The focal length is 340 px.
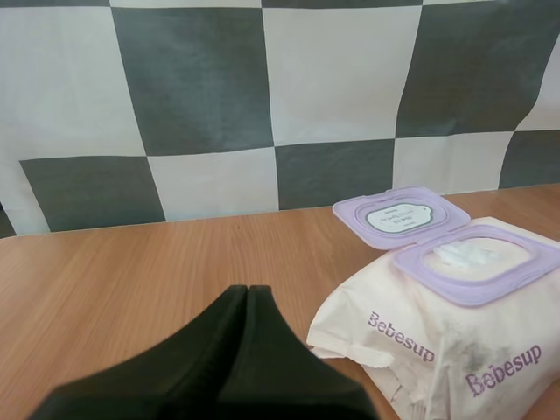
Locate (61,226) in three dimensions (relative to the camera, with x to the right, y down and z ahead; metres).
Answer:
(-0.303, 0.023, 0.454)

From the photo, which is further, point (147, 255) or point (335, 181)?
point (335, 181)

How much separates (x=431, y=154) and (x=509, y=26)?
15.7cm

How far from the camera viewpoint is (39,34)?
0.340 metres

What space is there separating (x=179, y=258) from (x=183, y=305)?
0.248ft

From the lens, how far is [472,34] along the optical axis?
34.4 centimetres

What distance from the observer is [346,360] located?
26.0 centimetres

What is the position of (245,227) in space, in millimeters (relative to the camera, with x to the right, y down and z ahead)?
(-51, 23, 426)

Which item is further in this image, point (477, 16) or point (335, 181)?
point (335, 181)

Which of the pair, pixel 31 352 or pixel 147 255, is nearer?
pixel 31 352

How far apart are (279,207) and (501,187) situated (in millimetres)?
315

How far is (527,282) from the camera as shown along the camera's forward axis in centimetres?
20.6

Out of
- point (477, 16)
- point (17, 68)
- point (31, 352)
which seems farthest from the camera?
point (17, 68)

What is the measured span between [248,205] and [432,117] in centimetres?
25.7

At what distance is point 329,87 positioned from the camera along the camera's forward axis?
0.389 metres

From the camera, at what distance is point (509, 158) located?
1.494 feet

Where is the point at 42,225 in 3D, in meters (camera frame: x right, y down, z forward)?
(-0.327, 0.022, 0.452)

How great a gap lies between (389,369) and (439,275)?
66mm

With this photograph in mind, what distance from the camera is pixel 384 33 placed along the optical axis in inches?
13.53

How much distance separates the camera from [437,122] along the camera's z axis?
1.383 ft

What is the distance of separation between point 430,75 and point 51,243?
1.627 ft

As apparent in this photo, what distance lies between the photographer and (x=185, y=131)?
1.312 ft

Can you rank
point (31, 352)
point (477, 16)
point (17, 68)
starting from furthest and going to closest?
point (17, 68) → point (477, 16) → point (31, 352)
